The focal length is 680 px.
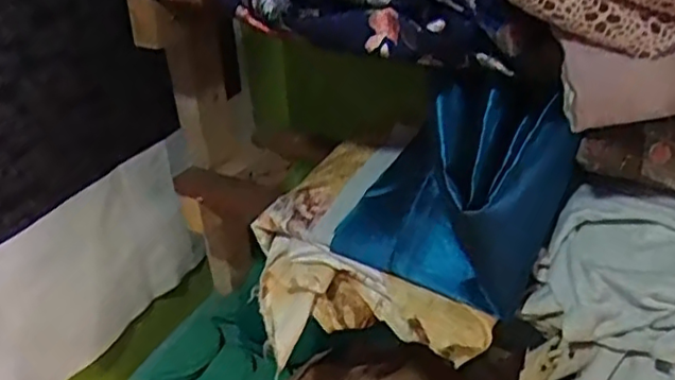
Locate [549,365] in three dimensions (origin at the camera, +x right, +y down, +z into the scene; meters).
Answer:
(0.179, 0.148, 0.573)

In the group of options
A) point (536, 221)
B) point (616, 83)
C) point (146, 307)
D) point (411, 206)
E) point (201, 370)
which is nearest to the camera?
point (616, 83)

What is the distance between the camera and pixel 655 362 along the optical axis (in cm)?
50.1

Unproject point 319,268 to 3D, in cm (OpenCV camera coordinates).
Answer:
(-1.7, 7.4, 64.1)

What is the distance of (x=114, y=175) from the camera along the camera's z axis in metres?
0.851

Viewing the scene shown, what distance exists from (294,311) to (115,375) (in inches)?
16.05

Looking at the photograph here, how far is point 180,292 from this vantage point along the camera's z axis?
103.7 cm

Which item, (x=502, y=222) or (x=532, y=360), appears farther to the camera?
(x=532, y=360)

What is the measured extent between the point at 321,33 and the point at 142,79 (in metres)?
0.377

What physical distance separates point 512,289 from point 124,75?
51.7 cm

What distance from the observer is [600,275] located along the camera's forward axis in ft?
1.767

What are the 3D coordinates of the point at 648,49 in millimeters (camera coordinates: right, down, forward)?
(203, -91, 441)

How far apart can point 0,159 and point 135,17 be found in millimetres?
203

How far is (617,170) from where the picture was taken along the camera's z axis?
569 mm

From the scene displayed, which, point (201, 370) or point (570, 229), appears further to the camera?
point (201, 370)

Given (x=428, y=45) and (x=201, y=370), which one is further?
(x=201, y=370)

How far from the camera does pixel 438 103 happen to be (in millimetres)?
597

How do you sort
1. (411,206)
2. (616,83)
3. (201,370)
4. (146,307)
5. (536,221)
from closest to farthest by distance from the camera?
1. (616,83)
2. (536,221)
3. (411,206)
4. (201,370)
5. (146,307)

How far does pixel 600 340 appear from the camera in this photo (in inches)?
21.16

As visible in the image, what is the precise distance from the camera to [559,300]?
1.826ft

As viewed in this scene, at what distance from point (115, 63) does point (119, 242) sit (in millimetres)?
237

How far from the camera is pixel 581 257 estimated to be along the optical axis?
56.1 cm

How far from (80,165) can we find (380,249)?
0.394 m
